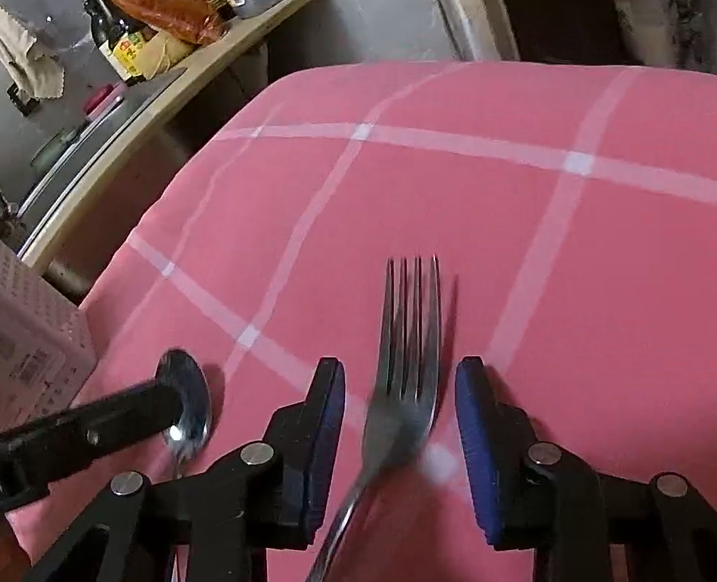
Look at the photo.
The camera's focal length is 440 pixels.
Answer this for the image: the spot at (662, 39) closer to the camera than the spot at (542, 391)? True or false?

false

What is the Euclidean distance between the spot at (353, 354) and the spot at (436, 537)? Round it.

3 in

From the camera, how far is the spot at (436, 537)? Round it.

4 in

